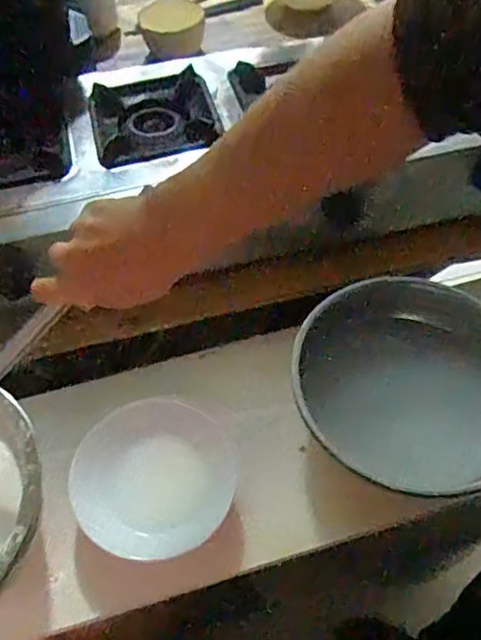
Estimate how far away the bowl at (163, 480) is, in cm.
68.2
